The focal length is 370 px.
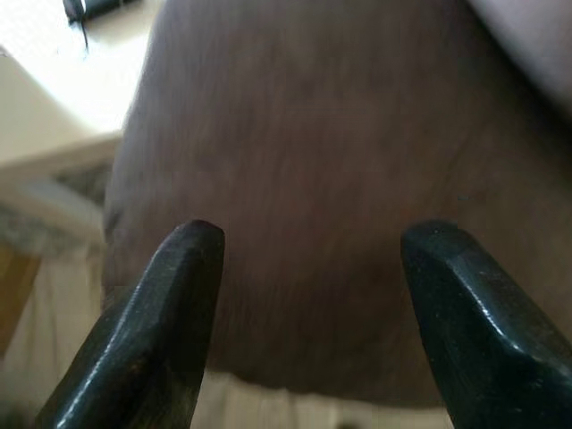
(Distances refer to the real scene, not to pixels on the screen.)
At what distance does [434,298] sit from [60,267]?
98.3 cm

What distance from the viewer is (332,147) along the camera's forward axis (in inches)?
5.39

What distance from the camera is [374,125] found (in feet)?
0.466

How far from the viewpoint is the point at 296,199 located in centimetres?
12.9

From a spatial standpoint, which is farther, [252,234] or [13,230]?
[13,230]

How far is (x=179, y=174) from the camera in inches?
5.56

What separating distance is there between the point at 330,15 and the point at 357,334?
0.139 meters

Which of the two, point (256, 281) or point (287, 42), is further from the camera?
point (287, 42)

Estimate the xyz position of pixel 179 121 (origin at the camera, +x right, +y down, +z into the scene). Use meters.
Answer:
(-0.047, -0.038, 0.153)

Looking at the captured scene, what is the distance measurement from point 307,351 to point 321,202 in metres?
0.053

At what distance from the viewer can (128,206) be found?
14.7 cm

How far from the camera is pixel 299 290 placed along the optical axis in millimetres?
122

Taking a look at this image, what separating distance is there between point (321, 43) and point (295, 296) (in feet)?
0.358

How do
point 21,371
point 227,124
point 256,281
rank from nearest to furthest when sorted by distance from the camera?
point 256,281
point 227,124
point 21,371

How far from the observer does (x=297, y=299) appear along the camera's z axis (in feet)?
0.401

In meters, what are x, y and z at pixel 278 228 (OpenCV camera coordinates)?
(-0.004, 0.006, 0.126)

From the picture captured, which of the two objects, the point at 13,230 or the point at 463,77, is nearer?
the point at 463,77

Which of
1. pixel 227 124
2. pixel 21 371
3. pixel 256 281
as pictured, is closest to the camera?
pixel 256 281

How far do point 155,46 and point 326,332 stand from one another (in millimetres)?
167

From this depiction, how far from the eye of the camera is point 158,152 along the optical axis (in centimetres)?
15.1

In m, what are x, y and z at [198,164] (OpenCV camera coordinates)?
(-0.035, -0.018, 0.140)

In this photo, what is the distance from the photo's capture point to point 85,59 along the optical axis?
53.8 cm

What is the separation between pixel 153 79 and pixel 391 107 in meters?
0.114
